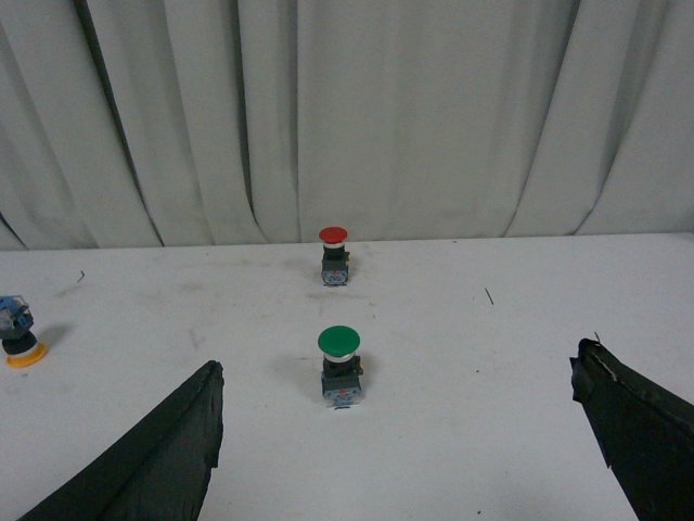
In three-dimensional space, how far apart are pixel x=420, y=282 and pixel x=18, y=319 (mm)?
About 480 millimeters.
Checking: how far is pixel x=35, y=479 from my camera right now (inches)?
About 14 inches.
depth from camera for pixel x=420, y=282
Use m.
About 0.60 meters.
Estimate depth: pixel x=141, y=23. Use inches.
About 21 inches.
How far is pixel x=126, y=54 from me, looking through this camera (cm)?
About 54 centimeters.
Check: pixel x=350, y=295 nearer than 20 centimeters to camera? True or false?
False.
